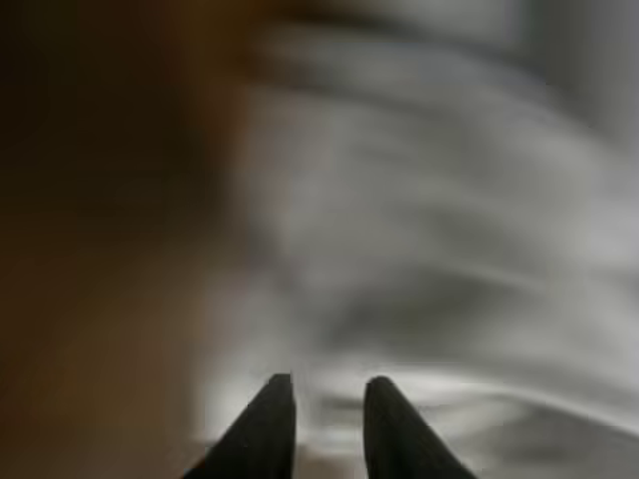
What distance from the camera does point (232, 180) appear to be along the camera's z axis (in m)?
0.10

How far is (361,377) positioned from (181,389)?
0.233 feet

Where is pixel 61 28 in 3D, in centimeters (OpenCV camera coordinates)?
(-5.2, -4.2, 8.7)

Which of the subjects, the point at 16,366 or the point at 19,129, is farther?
the point at 16,366

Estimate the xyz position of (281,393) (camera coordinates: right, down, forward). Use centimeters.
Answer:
(-0.7, 2.9, 8.2)

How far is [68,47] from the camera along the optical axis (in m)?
0.09

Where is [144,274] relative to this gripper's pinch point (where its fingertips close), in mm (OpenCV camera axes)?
(-54, -24, 34)

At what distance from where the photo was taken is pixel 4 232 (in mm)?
122

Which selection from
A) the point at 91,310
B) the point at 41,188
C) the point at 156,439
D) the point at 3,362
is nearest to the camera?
the point at 41,188

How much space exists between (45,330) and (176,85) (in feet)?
0.34

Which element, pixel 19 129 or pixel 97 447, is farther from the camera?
pixel 97 447

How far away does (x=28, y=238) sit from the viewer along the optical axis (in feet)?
0.40

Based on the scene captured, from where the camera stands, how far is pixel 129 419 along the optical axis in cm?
17.8

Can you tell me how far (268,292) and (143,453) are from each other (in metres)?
0.13

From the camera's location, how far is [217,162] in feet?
0.34

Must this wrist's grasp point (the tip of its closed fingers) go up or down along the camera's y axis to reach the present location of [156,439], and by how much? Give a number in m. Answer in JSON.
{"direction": "down", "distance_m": 0.052}

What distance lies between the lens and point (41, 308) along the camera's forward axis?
0.14 meters

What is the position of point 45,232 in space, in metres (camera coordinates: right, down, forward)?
(-0.076, -0.002, 0.121)

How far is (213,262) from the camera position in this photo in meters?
0.12

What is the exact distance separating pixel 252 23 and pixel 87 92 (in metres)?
0.04

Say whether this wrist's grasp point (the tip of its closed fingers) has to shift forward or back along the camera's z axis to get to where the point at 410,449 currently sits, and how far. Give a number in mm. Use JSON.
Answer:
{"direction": "back", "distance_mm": 34}

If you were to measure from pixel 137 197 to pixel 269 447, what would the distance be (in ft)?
0.24

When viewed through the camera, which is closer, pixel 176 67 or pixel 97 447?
pixel 176 67

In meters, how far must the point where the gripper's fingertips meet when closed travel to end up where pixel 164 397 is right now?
0.10

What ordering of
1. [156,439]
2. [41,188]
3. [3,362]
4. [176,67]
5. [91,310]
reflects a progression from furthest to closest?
[156,439] > [3,362] > [91,310] > [41,188] > [176,67]

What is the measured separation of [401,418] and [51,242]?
0.353ft

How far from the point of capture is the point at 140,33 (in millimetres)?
86
